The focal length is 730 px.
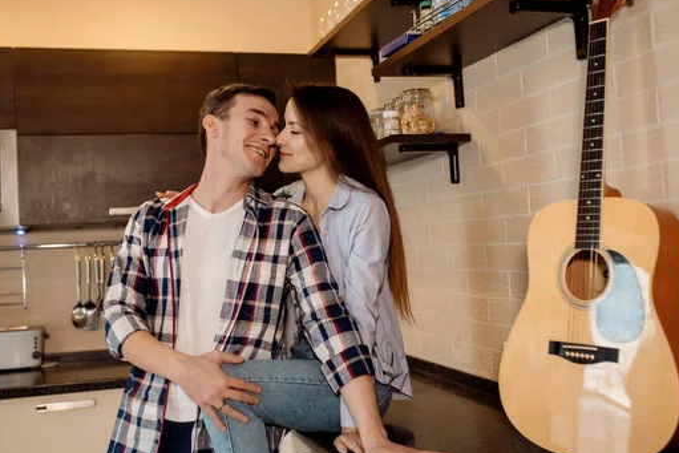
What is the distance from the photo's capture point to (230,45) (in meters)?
3.61

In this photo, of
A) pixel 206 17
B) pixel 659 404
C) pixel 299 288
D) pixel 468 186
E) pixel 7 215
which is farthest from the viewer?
pixel 206 17

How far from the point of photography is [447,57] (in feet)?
6.99

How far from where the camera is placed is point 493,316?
2156 mm

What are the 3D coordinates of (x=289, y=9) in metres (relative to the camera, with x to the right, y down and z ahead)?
(-0.25, -1.09, 3.70)

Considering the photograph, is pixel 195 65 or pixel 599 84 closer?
pixel 599 84

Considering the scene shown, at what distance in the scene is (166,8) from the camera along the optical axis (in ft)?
11.6

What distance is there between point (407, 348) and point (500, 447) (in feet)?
3.86

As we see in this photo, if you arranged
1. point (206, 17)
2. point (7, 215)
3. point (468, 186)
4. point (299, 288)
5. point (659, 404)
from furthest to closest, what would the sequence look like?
1. point (206, 17)
2. point (7, 215)
3. point (468, 186)
4. point (299, 288)
5. point (659, 404)

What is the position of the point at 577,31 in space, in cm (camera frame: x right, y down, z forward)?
(56, -46, 173)

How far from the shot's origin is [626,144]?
5.20ft

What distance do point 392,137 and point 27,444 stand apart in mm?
1772

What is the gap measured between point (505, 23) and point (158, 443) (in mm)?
1286

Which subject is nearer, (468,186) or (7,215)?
(468,186)

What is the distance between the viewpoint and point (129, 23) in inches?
137

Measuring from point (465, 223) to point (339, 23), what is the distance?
2.44 feet

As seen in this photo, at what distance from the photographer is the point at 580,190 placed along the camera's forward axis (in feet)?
4.65

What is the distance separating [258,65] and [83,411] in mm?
1626

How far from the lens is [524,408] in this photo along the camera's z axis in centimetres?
147

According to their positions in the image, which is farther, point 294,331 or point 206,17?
point 206,17

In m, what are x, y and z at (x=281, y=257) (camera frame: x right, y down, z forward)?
(-0.14, 0.07, 1.73)

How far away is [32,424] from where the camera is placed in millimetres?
2707

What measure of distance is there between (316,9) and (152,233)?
86.9 inches
